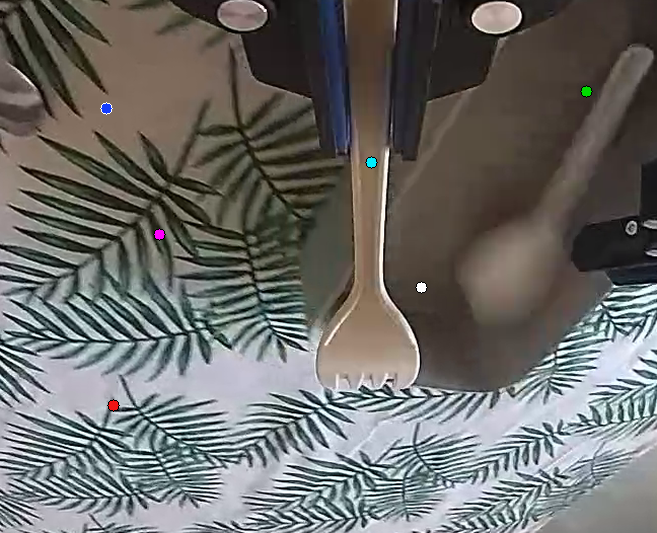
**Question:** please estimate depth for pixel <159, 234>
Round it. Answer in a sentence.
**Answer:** It's roughly 28 cm from the lens.

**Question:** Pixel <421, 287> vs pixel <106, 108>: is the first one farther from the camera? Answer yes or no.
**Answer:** yes

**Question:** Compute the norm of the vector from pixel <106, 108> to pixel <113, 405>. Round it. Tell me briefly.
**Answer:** Approximately 21 cm.

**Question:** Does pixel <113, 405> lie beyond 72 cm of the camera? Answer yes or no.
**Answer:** no

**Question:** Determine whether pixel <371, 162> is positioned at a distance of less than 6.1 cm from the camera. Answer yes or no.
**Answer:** no

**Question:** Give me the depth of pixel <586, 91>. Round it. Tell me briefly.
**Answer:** Approximately 25 cm.

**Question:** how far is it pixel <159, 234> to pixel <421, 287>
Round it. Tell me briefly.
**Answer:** Best guess: 13 cm.

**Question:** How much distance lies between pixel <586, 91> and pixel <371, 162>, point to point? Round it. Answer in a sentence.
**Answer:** It's about 16 cm.

